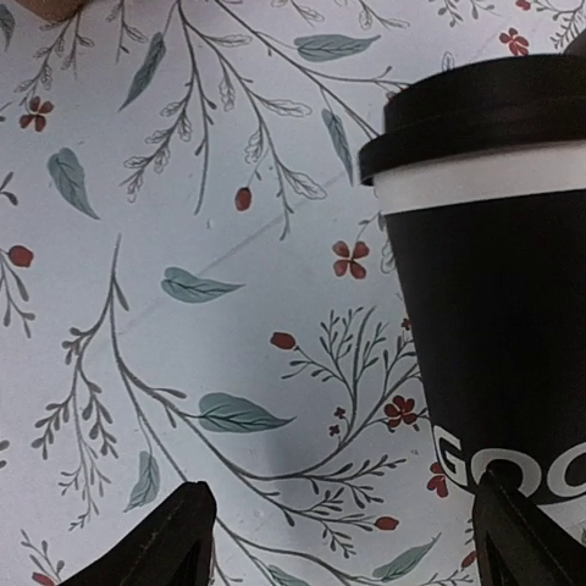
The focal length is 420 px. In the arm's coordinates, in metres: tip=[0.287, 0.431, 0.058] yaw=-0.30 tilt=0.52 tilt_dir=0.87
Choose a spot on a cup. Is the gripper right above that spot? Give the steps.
Cup: pixel (512, 167)
Going straight down, the gripper lands at: (312, 445)
Offset right in the image ≈ 0.023 m
Offset up in the image ≈ 0.071 m
Image right, in the arm's axes = (cos(yaw), sin(yaw)) = (cos(-0.30), sin(-0.30)) = (0.955, -0.296)
Image up, in the arm's axes = (-sin(yaw), cos(yaw)) = (0.296, 0.955)
Move = offset right · image right + offset up · image up = 0.023 · (0.955, -0.296) + 0.071 · (0.296, 0.955) = (0.043, 0.061) m
New position = tip + move = (0.287, 0.431) + (0.043, 0.061) = (0.330, 0.492) m
Distance to move = √(0.043² + 0.061²) = 0.075 m
Lined up (within 0.02 m)? 0.075 ≥ 0.02, so no
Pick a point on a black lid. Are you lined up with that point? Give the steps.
Black lid: pixel (536, 86)
Going straight down, the gripper lands at: (312, 445)
Offset right in the image ≈ 0.029 m
Offset up in the image ≈ 0.085 m
Image right, in the arm's axes = (cos(yaw), sin(yaw)) = (cos(-0.30), sin(-0.30)) = (0.955, -0.296)
Image up, in the arm's axes = (-sin(yaw), cos(yaw)) = (0.296, 0.955)
Move = offset right · image right + offset up · image up = 0.029 · (0.955, -0.296) + 0.085 · (0.296, 0.955) = (0.053, 0.073) m
New position = tip + move = (0.287, 0.431) + (0.053, 0.073) = (0.340, 0.504) m
Distance to move = √(0.053² + 0.073²) = 0.090 m
Lined up (within 0.02 m)? 0.090 ≥ 0.02, so no
